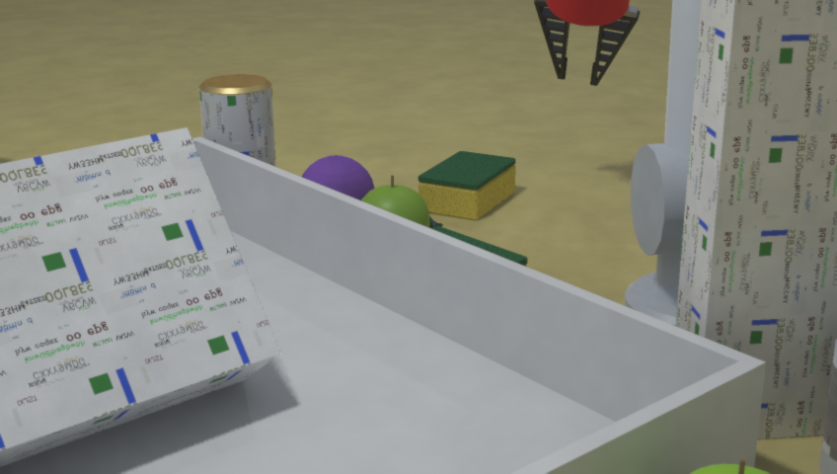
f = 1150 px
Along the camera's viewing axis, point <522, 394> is 73.5 cm out.
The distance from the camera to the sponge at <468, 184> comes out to 104.3 cm.
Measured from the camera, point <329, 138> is 131.8 cm away.
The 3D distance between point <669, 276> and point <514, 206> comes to 32.1 cm.
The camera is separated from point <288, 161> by 123.4 cm.
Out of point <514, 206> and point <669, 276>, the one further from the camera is point <514, 206>.
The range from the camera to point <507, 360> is 76.8 cm.
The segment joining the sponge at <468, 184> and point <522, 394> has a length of 34.2 cm.
